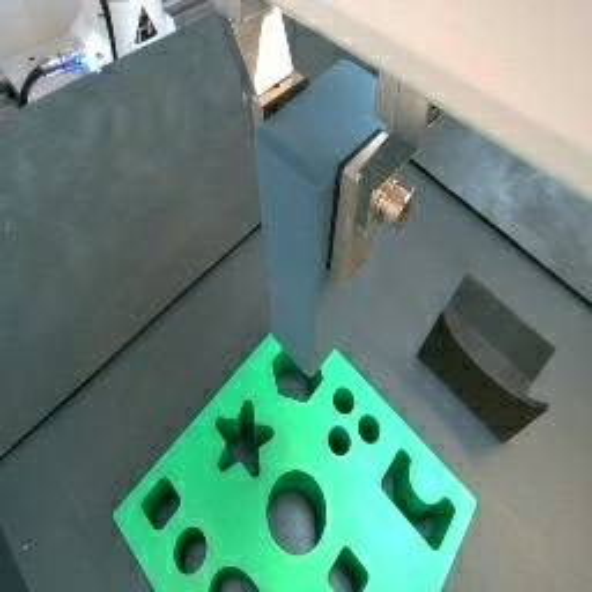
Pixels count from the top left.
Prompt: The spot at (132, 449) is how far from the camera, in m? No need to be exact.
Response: The distance between the lens and the spot at (132, 449) is 0.37 metres.

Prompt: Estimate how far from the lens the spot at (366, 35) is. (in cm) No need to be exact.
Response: The camera is separated from the spot at (366, 35) by 7 centimetres.

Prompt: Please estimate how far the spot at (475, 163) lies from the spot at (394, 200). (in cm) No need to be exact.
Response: The straight-line distance between the spot at (475, 163) and the spot at (394, 200) is 60 centimetres.

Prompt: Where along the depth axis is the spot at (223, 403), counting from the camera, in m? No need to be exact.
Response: Relative to the camera, the spot at (223, 403) sits at a depth of 0.35 metres.

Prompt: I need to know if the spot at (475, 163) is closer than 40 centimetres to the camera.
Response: no

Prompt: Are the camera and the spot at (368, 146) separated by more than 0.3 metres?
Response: no

